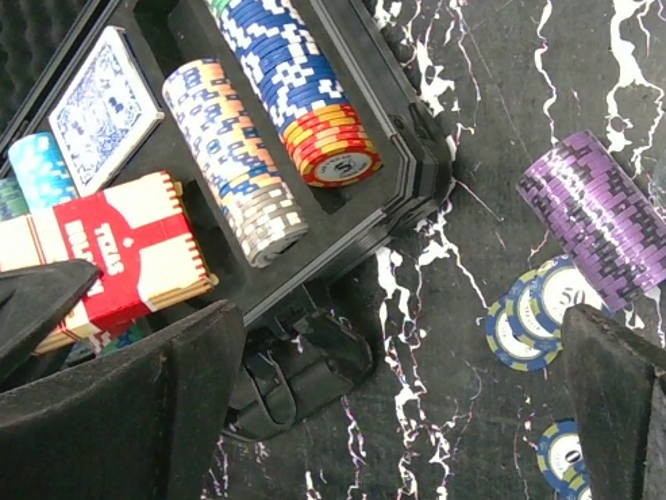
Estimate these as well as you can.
whats closer to the camera the point at (566, 458) or the point at (441, 423)
Tell me briefly.
It looks like the point at (566, 458) is nearer.

Please report the distance between the lens and the point at (500, 223). I need it in millimeters. Tell me briefly.
Somewhere near 282 millimetres.

the camera and the point at (101, 199) less than 200 millimetres apart?
no

Give me the range from the camera to the point at (642, 61). I need it in millimeters. Tell me briefly.
It's 233 millimetres away.

Along the viewing direction, how far away is the point at (149, 229) in millimeters? Tell me briefly.
Roughly 316 millimetres.

How far from the camera would you say the point at (569, 342) is in millimeters? Tell me briefly.
Looks like 138 millimetres.

